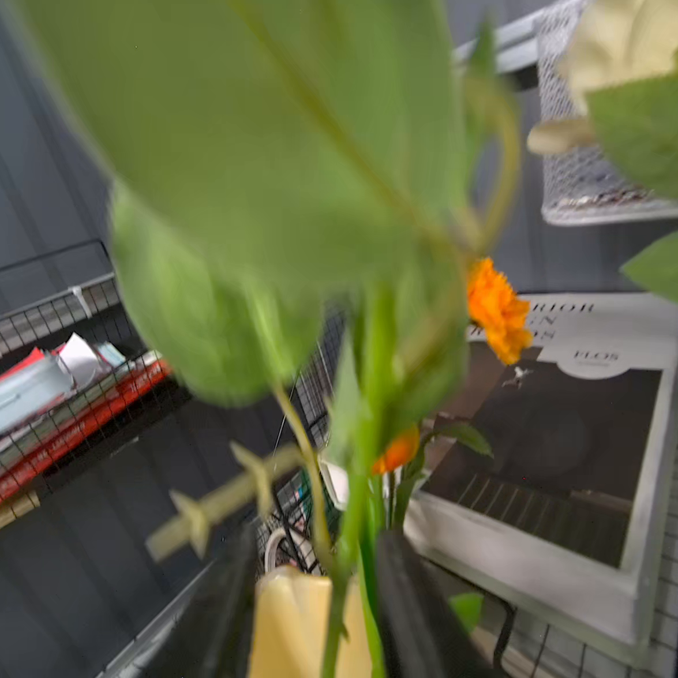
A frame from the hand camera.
How far from the tips of my gripper is the pale yellow vase located at [292, 595] (cm)? Digits only.
16
